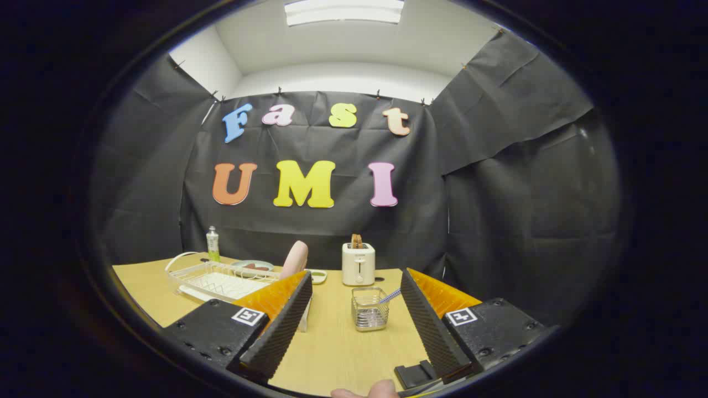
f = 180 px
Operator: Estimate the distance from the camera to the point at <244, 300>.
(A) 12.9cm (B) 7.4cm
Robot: B
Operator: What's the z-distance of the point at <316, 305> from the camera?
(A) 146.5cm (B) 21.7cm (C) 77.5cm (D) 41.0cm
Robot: D
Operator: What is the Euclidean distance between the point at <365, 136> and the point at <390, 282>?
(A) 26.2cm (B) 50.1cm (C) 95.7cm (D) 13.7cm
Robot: C
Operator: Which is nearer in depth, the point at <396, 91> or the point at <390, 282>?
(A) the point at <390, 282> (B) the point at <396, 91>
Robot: A
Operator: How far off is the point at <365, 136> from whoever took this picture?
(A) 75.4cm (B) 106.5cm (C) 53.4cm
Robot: B
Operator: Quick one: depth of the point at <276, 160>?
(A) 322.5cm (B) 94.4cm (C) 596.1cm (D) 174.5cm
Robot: B
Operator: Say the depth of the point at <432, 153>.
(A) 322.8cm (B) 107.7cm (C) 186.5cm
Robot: B
